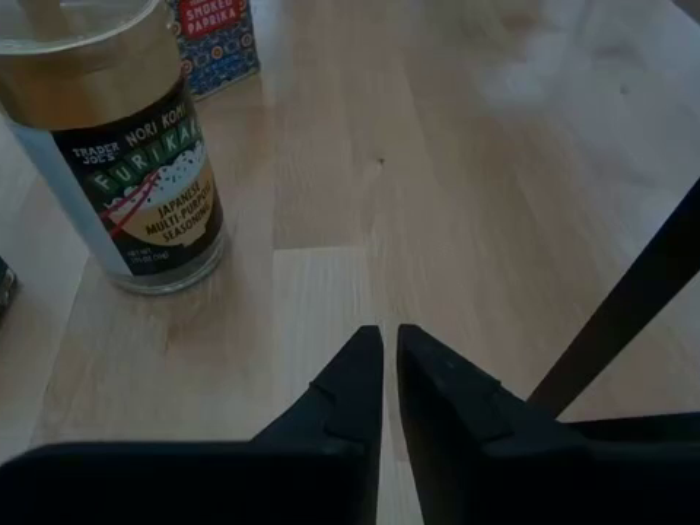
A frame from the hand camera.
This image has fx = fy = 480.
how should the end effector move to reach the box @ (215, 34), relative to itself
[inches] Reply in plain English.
Approximately 4 inches left, 3 inches up and 9 inches forward.
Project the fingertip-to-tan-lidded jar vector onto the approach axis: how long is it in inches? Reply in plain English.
Estimated 2 inches.
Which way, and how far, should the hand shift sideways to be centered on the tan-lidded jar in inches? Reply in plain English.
Probably 3 inches left.
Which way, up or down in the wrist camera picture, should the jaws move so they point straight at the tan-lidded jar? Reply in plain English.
Up from the camera's view.
